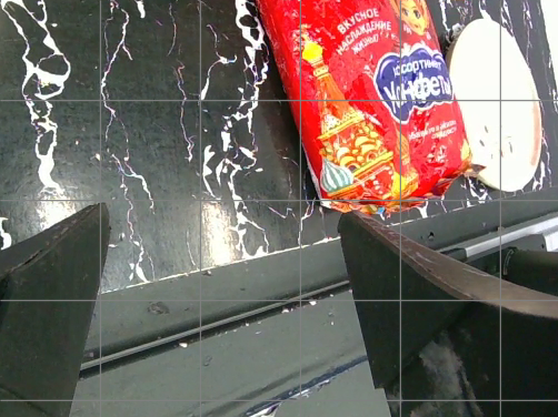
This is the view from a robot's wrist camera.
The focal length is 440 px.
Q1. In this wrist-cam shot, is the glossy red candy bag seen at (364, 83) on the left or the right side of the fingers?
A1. Right.

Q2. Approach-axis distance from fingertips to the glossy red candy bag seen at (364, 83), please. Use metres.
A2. About 0.184m.

